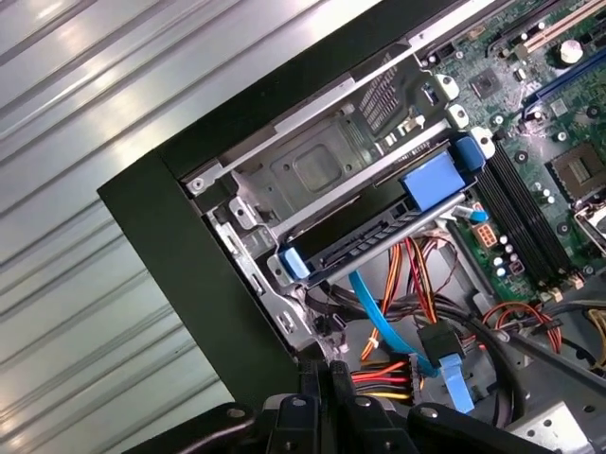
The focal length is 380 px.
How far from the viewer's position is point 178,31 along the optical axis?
34.4cm

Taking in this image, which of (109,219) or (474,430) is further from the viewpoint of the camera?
(109,219)

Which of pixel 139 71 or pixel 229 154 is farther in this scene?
pixel 139 71

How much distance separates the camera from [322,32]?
34.5 cm

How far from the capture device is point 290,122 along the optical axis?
0.590ft

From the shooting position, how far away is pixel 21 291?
1.162 feet

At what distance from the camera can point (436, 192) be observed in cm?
19.2

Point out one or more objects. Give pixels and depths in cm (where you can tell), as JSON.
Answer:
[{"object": "metal drive cage", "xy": [322, 170], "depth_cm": 34.4}, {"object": "disk", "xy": [379, 232], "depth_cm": 19.9}, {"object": "coloured cables", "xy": [419, 273]}]

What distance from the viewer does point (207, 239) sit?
0.18 meters

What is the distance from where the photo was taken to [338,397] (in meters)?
0.12

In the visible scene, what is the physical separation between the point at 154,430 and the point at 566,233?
42.6 cm

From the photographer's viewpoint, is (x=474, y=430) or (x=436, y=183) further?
(x=436, y=183)

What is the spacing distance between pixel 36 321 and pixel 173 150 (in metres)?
0.29

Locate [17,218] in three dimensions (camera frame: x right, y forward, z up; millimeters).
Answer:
(-271, 351, 12)

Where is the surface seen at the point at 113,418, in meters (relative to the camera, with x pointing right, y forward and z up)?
(-0.183, 0.357, -0.180)

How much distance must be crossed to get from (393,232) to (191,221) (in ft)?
0.34

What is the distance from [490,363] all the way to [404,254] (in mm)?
109

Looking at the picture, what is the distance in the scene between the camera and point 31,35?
34.2 cm
